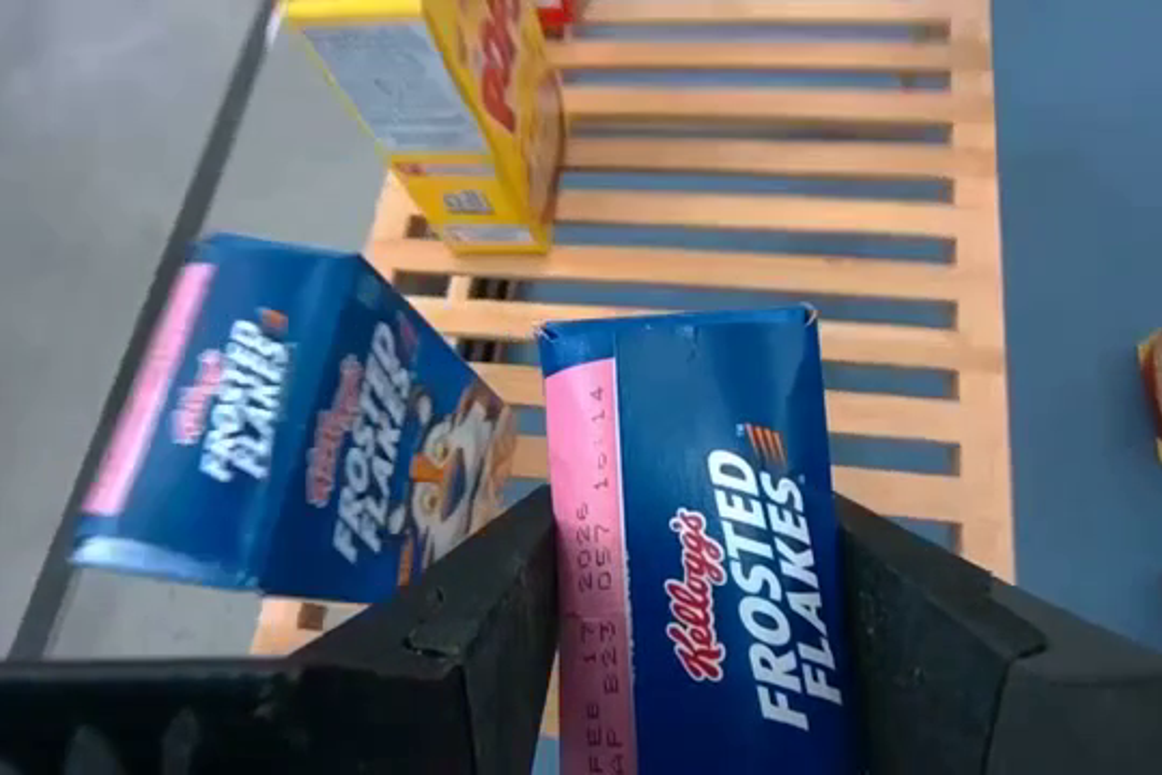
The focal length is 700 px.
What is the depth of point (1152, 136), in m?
0.449
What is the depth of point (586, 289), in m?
0.282
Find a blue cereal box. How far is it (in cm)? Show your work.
Pixel: (306, 461)
Edges: (278, 594), (333, 253)
Size in pixels = sqrt((333 - 278)^2 + (594 - 253)^2) = 345 px
True size: about 7.0 cm
Distance = focal length * true size / size in pixels = 700 * 7.0 / 345 = 14.2 cm
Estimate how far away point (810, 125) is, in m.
0.289
